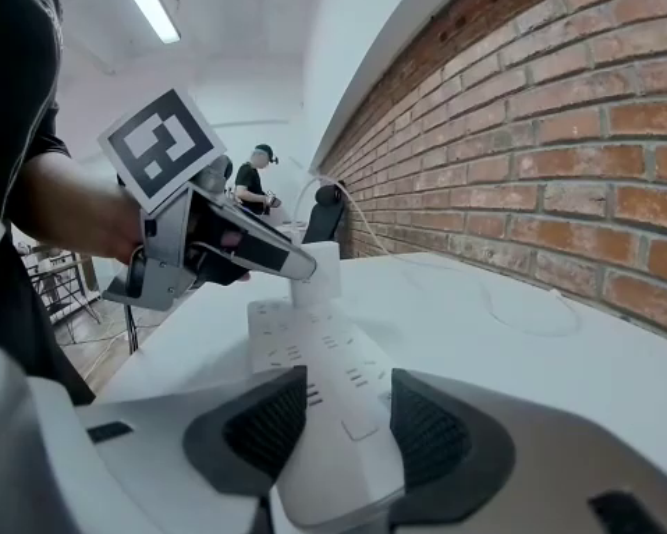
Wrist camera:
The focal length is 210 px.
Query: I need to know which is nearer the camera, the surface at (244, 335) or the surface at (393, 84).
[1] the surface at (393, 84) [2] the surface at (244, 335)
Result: 2
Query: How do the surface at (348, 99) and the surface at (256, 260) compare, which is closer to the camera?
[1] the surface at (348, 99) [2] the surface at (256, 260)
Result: 2
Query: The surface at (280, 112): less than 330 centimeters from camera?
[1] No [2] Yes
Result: 2
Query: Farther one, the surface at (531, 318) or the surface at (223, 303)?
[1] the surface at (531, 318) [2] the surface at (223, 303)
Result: 2
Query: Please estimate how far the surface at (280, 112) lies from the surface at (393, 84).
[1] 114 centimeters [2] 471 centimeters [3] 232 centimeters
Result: 3
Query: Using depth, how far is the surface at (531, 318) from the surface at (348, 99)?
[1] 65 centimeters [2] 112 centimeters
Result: 2
